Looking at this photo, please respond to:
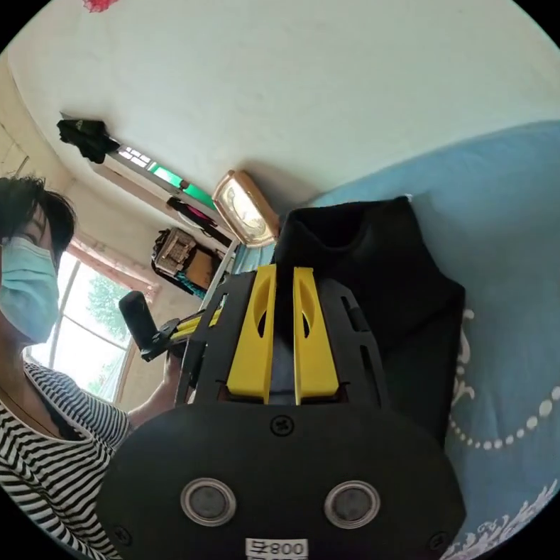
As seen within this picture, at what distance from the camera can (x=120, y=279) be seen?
256.8 cm

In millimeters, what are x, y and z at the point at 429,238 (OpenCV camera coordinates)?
(276, -74, 299)

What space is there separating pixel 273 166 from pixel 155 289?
9.791ft

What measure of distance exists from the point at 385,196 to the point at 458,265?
27.0 centimetres

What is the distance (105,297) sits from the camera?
258.6 cm

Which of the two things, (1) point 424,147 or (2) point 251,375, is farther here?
(1) point 424,147

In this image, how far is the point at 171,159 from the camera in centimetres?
90.3

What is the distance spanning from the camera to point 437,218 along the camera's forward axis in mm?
294

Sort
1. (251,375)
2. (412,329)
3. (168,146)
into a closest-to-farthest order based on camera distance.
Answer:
(251,375) < (412,329) < (168,146)

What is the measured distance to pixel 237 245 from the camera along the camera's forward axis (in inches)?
49.08

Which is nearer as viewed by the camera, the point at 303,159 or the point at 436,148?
the point at 436,148

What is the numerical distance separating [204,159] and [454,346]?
3.593 ft

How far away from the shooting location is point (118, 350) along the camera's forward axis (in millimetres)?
2738

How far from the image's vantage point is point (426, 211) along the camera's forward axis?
12.61 inches

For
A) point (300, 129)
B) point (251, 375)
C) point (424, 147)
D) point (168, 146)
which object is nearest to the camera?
point (251, 375)

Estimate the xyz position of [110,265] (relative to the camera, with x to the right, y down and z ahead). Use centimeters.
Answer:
(-268.9, -19.9, 247.9)

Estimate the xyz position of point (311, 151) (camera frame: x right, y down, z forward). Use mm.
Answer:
(101, -420, 566)

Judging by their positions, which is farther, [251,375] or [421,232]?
[421,232]

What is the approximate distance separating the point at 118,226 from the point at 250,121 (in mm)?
3198

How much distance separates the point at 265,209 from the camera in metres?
0.819

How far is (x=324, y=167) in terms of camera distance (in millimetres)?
610

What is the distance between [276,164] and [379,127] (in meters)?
0.413

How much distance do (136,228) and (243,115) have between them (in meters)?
3.082
